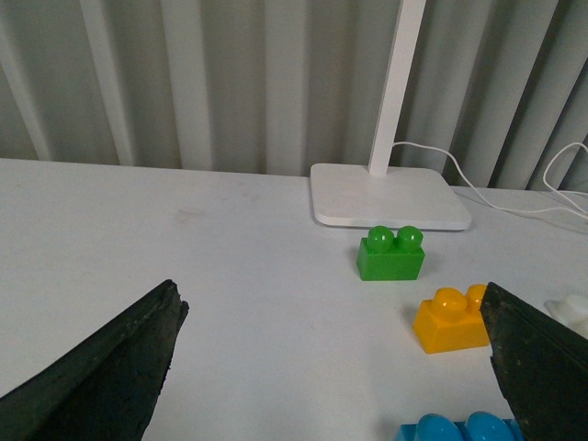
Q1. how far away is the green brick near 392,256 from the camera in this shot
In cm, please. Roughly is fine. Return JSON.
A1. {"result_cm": 39}

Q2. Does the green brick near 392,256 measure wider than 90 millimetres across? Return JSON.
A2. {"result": false}

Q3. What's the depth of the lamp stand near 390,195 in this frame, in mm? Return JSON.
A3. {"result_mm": 540}

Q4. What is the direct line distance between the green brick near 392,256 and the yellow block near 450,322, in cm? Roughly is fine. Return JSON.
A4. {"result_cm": 10}

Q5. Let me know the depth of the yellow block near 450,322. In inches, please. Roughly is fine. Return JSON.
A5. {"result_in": 12}

